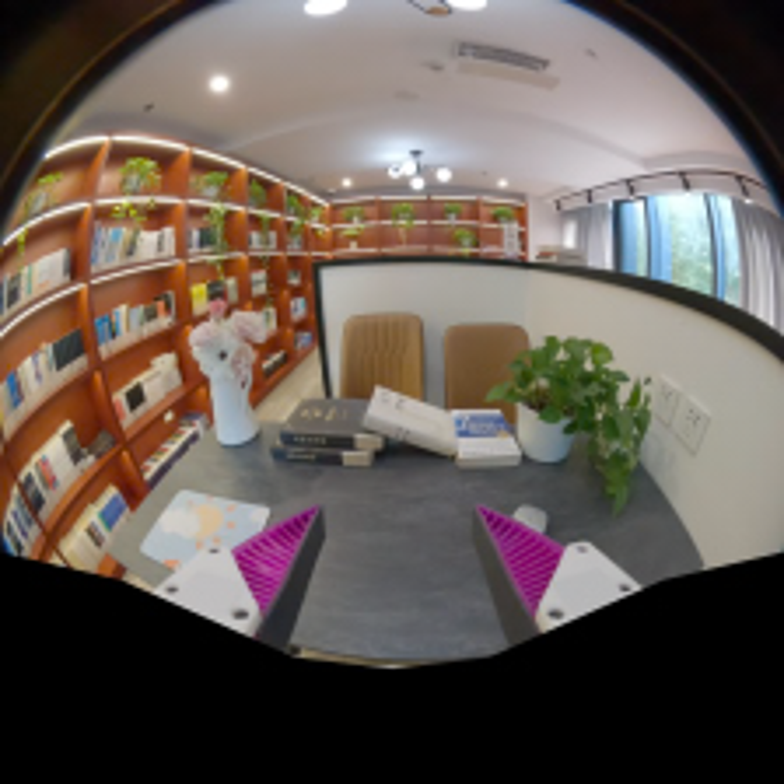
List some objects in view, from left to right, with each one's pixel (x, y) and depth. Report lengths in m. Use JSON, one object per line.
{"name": "colorful mouse pad", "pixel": [194, 523], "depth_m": 0.462}
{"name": "white vase", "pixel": [232, 411], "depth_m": 0.698}
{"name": "black book", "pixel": [288, 453], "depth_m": 0.661}
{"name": "black book", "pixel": [313, 421], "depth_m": 0.692}
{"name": "green potted plant", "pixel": [355, 215], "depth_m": 4.243}
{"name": "brown chair", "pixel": [386, 348], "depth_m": 1.513}
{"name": "white book", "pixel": [393, 414], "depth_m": 0.665}
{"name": "green potted plant", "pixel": [404, 215], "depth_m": 4.169}
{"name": "green potted plant", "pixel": [453, 211], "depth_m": 4.097}
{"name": "green potted plant", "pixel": [467, 239], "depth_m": 4.208}
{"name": "brown chair", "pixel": [477, 358], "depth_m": 1.247}
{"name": "white book", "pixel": [484, 435], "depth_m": 0.683}
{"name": "green potted plant", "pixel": [505, 215], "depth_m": 3.970}
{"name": "white vase", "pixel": [547, 442], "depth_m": 0.592}
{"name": "green potted plant", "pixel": [558, 386], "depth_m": 0.471}

